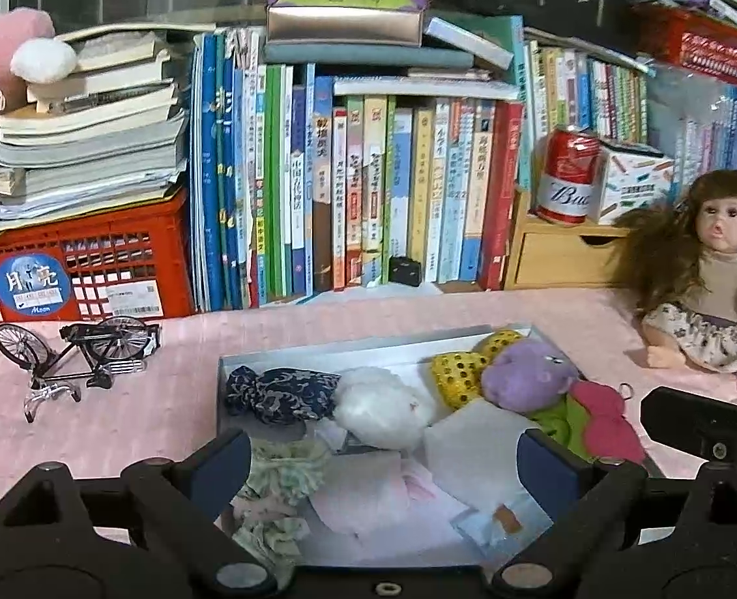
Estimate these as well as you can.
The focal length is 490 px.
Prompt: Between the red crate at [45, 278] and the dark blue patterned cloth at [280, 395], what's closest to the camera?
Response: The dark blue patterned cloth

Prompt: How far into the scene is the shallow silver box at [326, 351], counting from the camera? No need to be exact.
Response: 42 centimeters

Prompt: The red can at [570, 177] — depth? No need to be exact.
Response: 52 centimeters

Prompt: In terms of distance from the camera, by what margin does the long-haired doll at [717, 272] exceed the white fluffy toy at [384, 409]? No need to be exact.
Response: 13 centimeters

Prompt: I want to know how far the floral scrunchie at [277, 496] is from the camera. No need to be exact.
Response: 26 centimeters

Prompt: For my depth test, please say which of the point at [414, 244] and the point at [565, 529] is the farther object.
Response: The point at [414, 244]

Prompt: Need to know if the point at [335, 162] is further from the camera than the model bicycle at [78, 350]. (Y/N)
Response: Y

